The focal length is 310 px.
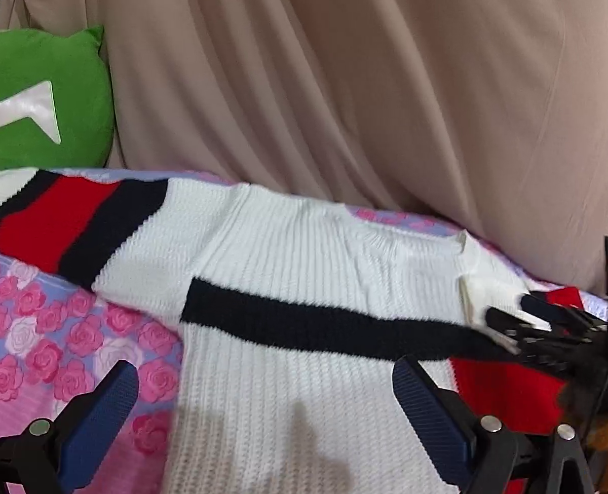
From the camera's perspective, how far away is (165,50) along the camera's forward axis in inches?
13.46

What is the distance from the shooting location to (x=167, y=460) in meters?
0.123

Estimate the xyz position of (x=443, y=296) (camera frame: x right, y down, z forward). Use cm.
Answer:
(15.6, 5.1, 31.9)

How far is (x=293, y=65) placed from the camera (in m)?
0.364

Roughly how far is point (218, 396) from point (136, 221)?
0.586 ft

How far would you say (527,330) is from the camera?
259 mm

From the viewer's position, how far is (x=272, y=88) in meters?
0.387

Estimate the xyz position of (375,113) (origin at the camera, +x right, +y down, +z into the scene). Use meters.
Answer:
(0.103, -0.185, 0.401)

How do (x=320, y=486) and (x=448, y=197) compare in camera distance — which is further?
(x=448, y=197)

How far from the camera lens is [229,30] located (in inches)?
13.14

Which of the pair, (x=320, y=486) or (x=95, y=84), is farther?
(x=95, y=84)

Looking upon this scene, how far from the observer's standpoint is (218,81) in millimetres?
381

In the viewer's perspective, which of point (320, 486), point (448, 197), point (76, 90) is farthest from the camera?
point (448, 197)

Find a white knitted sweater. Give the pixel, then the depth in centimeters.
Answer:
(289, 440), 15.9 centimeters

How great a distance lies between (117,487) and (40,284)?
0.168 meters

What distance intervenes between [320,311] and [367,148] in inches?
11.52

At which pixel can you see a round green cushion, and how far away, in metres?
[20, 107], 0.272 metres

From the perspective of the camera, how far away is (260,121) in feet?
1.375

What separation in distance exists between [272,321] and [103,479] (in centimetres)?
16.0
